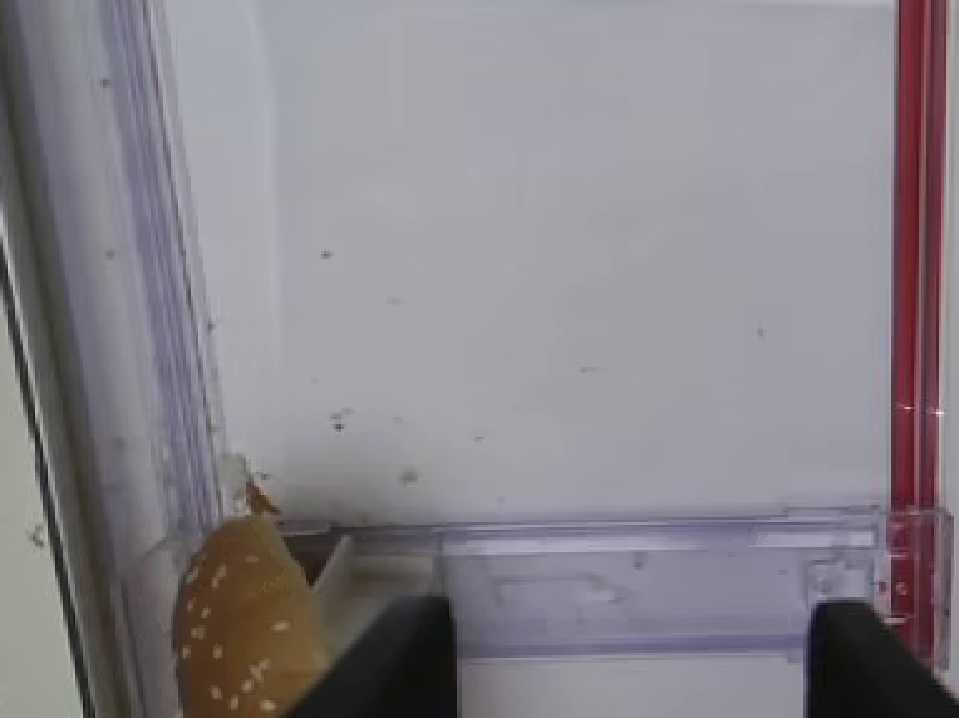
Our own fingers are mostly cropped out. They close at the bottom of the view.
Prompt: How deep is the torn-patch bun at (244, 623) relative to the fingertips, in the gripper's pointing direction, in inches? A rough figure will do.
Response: Ignoring sideways offset, the torn-patch bun at (244, 623) is ahead of the fingertips along the gripper's pointing direction by 3 in.

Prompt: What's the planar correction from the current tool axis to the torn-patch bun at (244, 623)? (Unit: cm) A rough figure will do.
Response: In the gripper's frame, pointing the fingers straight at the torn-patch bun at (244, 623) calls for a shift of 7 cm left and 5 cm down.

